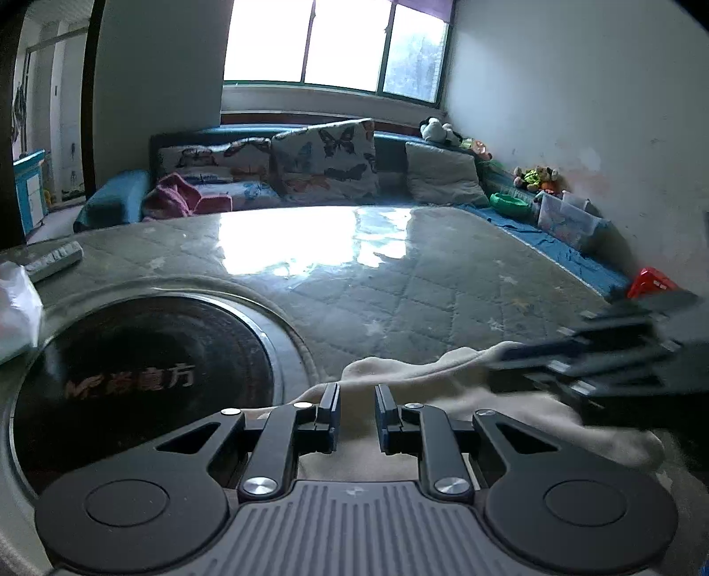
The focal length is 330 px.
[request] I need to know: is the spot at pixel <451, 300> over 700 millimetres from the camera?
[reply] No
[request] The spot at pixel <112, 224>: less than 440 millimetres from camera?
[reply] No
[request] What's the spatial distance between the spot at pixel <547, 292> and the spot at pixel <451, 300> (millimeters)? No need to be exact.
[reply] They're about 175 millimetres apart.
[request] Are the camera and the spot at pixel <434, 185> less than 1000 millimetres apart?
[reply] No
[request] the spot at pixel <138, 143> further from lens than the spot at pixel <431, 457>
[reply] Yes
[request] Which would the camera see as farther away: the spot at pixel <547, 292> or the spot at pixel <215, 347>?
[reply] Looks like the spot at pixel <547, 292>.
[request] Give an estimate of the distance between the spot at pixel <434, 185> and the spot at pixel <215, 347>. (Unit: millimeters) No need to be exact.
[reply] roughly 2077 millimetres
